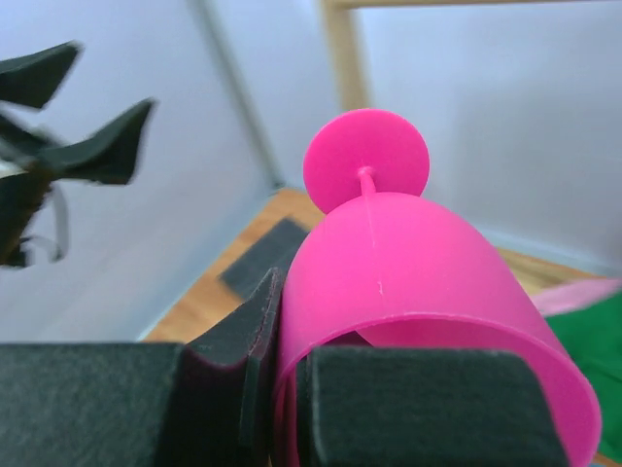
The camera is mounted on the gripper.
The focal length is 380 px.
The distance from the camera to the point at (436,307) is 3 in.
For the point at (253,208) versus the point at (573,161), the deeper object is the point at (253,208).
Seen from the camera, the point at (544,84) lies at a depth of 22 in.
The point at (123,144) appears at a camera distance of 14 in.
